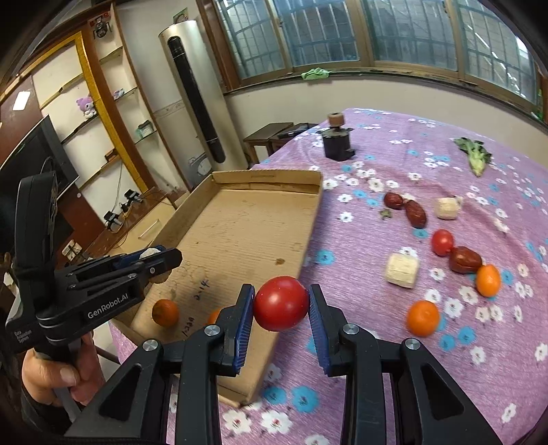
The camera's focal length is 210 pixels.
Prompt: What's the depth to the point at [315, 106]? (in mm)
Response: 1324 mm

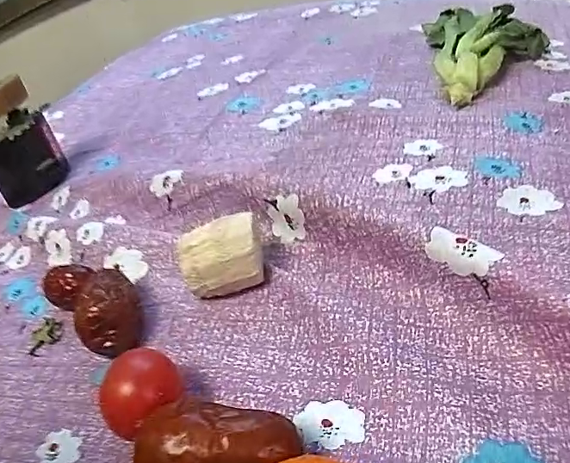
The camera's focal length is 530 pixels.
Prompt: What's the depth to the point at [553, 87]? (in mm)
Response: 310 mm

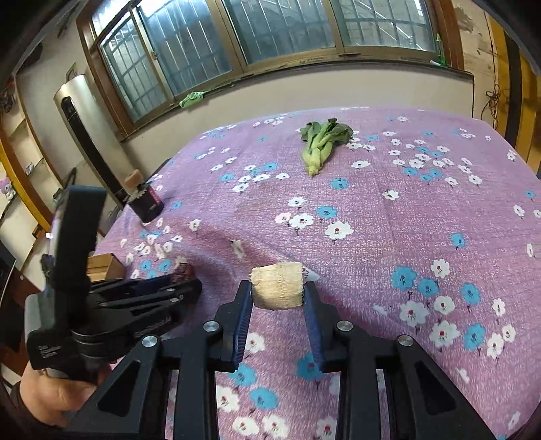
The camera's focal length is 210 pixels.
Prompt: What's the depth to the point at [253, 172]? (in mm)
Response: 337 mm

